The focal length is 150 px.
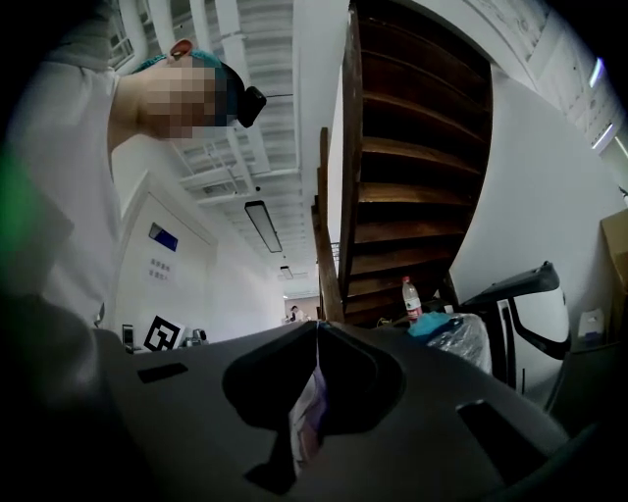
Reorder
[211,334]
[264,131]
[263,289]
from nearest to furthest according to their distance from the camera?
[264,131], [211,334], [263,289]

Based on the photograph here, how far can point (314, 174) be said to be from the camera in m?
1.257

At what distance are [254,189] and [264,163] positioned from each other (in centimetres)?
30.2

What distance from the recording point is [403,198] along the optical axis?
83.5cm

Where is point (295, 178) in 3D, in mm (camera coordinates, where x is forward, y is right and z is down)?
(1577, -241, -790)

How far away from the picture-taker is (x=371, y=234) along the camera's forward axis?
983 mm

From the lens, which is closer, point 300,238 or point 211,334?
point 211,334

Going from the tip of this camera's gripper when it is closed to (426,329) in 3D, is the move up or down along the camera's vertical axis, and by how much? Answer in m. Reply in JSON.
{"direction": "down", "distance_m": 0.237}

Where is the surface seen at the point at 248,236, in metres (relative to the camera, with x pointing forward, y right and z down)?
(2.543, -1.240, -0.216)

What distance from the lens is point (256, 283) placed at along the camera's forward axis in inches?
115.15

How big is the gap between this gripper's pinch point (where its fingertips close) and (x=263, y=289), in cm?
359.8

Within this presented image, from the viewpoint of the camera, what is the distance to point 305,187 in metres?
1.417

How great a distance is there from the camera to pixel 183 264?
103.6cm

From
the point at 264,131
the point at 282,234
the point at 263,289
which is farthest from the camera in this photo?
the point at 263,289

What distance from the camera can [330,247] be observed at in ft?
4.797

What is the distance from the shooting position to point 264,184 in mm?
1576

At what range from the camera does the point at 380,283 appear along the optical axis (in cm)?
131.5

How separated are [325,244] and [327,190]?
1.760 ft

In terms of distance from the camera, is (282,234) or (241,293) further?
(282,234)

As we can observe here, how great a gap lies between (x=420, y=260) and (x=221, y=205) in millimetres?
2344

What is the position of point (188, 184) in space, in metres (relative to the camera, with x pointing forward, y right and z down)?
(1.055, -1.185, -0.591)

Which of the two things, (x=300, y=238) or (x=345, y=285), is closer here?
(x=345, y=285)

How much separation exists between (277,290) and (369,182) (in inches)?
185.13

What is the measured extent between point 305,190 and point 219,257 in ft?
4.329

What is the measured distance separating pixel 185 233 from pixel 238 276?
1197mm

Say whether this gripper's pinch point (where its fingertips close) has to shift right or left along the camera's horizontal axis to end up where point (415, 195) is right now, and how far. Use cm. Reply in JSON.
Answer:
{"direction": "right", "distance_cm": 66.2}

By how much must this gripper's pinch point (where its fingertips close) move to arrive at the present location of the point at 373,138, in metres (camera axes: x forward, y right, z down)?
(0.590, 0.323, -0.675)
